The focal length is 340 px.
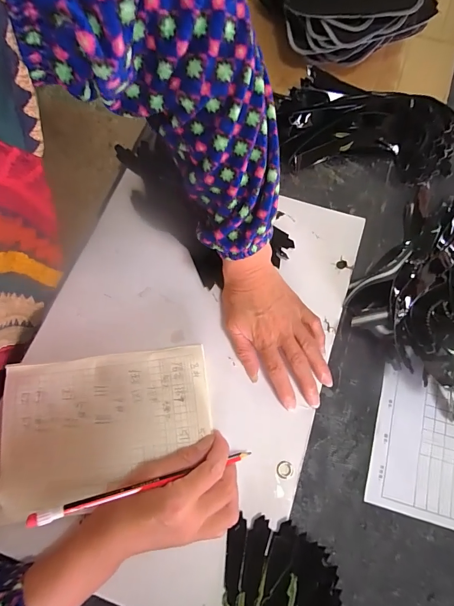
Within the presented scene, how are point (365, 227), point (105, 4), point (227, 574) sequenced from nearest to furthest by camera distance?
point (105, 4) → point (227, 574) → point (365, 227)

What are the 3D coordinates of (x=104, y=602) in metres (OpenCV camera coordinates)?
(-0.108, 0.267, 0.286)

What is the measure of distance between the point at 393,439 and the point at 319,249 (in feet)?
0.748

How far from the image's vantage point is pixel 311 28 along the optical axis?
50.3cm

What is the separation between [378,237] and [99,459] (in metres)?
0.406

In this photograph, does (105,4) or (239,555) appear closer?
(105,4)

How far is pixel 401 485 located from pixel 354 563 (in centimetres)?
8.5

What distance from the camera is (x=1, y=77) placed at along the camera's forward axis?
0.567ft

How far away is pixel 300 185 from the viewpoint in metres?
0.457

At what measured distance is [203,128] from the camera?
24.3 cm

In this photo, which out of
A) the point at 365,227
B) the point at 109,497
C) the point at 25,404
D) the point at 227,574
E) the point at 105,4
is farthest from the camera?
the point at 365,227

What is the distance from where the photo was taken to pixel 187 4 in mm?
193

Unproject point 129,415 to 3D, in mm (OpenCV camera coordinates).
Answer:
(-99, 117, 341)

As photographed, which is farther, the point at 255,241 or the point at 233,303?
the point at 233,303

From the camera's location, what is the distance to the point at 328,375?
0.359m

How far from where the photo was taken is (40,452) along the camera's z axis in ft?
1.076

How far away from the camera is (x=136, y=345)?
0.375 metres

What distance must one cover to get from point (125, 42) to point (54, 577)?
1.193ft

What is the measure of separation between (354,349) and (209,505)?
0.220 metres

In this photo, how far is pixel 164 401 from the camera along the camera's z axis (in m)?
0.341

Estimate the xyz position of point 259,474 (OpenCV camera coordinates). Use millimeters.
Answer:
(33, 172, 327)

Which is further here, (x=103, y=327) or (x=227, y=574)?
(x=103, y=327)

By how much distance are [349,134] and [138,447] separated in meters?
0.465
